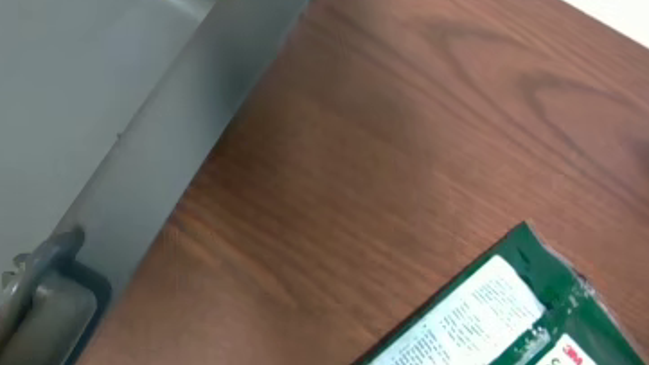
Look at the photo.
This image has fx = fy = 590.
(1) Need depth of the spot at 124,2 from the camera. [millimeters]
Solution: 405
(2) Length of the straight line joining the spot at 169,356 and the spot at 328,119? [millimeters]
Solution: 202
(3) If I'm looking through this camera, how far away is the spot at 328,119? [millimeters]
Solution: 438
